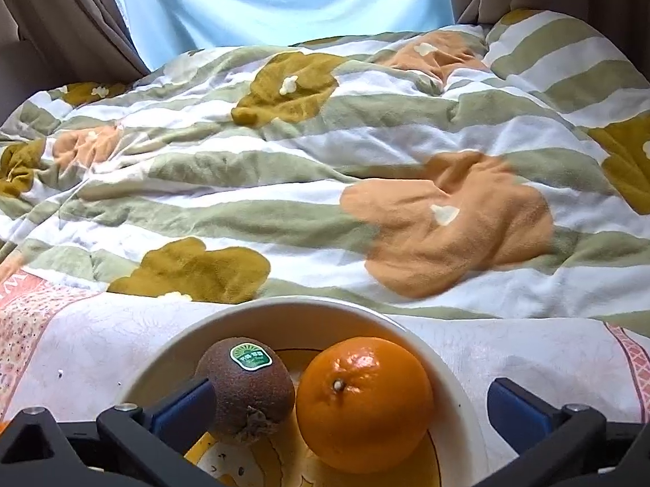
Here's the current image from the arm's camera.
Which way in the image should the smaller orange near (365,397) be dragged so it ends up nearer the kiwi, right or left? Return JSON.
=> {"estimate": "left"}
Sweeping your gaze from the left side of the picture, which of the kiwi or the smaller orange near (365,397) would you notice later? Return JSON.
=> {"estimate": "the smaller orange"}
